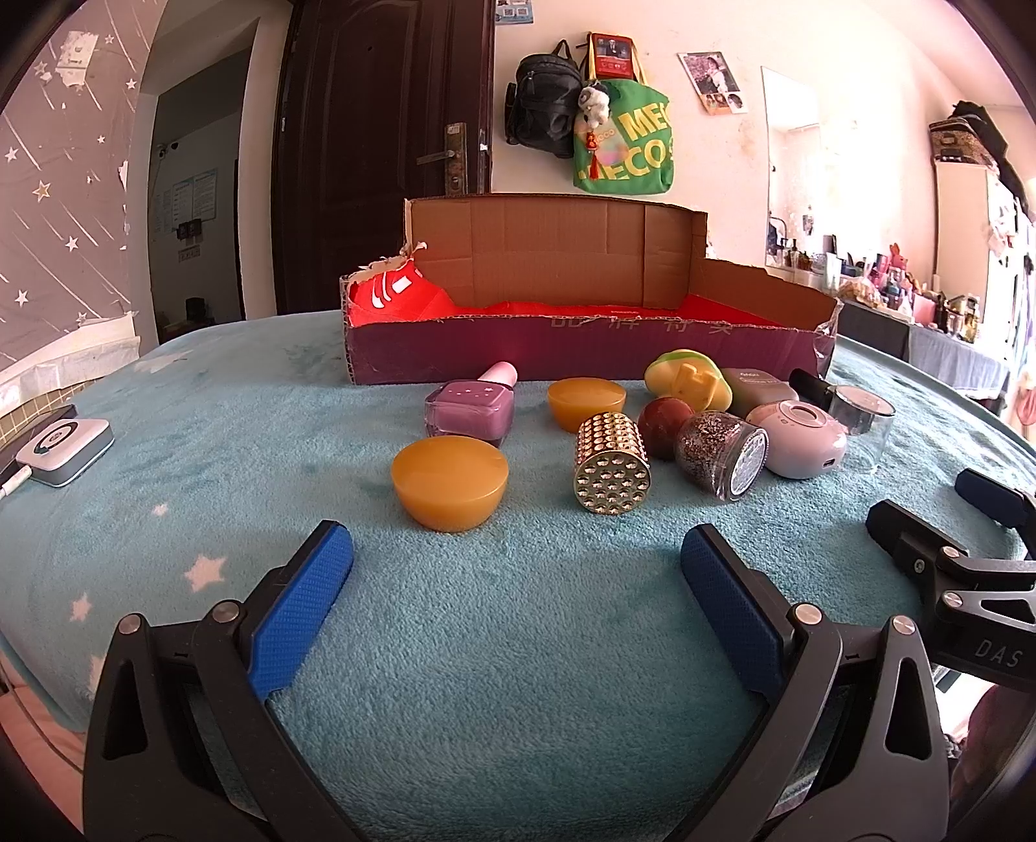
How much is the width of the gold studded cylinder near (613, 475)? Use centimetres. Roughly 2.3 cm.
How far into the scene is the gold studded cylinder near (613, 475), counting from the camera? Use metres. Roughly 0.121 m.
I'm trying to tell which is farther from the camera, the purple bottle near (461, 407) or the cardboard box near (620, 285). The cardboard box.
